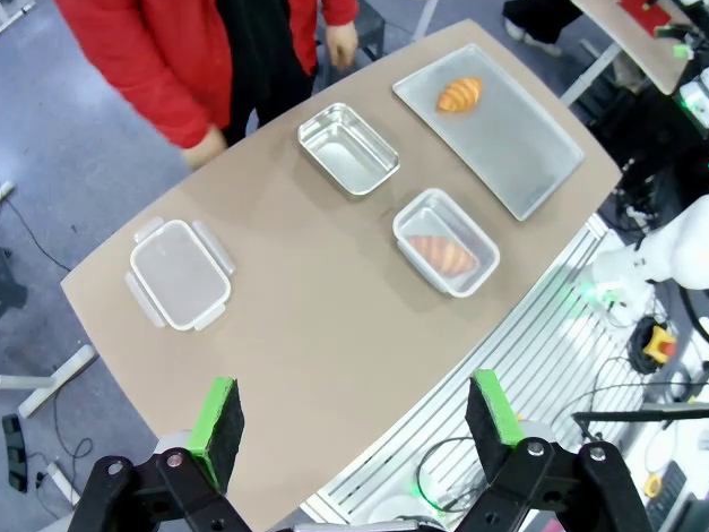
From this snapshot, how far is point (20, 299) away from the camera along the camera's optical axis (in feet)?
4.517

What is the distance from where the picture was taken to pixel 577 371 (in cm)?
90.0

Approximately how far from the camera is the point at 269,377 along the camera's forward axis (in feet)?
2.184

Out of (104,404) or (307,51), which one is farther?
(104,404)

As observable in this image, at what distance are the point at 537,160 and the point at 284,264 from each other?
0.619 meters

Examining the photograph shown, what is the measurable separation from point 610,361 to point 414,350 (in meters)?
0.615

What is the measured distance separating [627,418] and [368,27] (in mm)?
1611

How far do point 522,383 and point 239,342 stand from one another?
0.636m

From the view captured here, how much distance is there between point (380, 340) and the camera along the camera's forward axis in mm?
710

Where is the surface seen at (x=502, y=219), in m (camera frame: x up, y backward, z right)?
(0.098, -0.813, 0.308)

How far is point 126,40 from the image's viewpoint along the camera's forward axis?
1.493ft

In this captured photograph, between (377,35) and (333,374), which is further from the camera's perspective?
(377,35)

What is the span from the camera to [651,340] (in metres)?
0.903

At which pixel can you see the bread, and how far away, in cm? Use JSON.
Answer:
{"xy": [458, 94], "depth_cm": 83.5}

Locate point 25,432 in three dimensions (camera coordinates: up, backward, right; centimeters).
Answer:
(-72.4, -126.6, -144.1)

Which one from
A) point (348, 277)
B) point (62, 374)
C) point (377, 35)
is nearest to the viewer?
point (348, 277)

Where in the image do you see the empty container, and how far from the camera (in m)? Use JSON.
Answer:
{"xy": [349, 148], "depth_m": 0.799}

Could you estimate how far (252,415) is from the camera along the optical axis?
64.4cm

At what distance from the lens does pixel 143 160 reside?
5.409 feet
